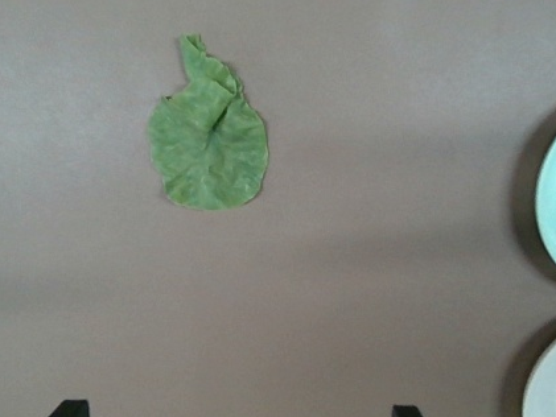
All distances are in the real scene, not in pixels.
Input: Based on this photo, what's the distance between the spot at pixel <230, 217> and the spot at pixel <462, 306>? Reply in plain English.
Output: It's about 0.243 m.
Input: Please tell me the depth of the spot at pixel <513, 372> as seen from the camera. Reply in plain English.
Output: Its depth is about 0.512 m.
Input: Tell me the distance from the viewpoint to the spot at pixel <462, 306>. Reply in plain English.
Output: Close to 0.498 m.
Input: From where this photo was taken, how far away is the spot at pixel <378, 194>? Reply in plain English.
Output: Somewhere near 0.477 m.
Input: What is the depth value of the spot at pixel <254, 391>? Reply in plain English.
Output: 0.496 m or so.
